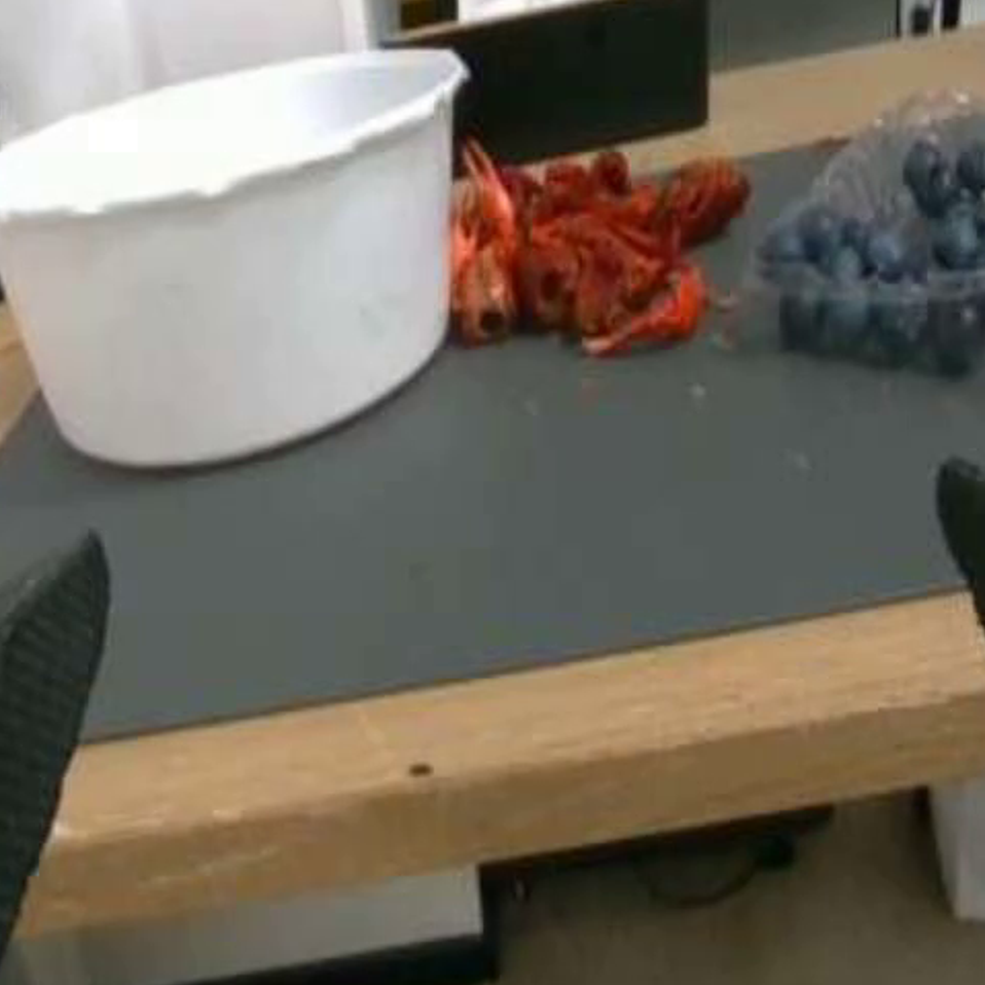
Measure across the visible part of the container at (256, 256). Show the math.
Physical span ≈ 17.8 cm
Endpoints: (19, 324), (450, 201)
Apparent span = √((450 − 19)² + (324 − 201)²) = 448 px
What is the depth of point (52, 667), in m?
0.10
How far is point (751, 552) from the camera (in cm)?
30.2
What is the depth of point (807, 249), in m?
0.41
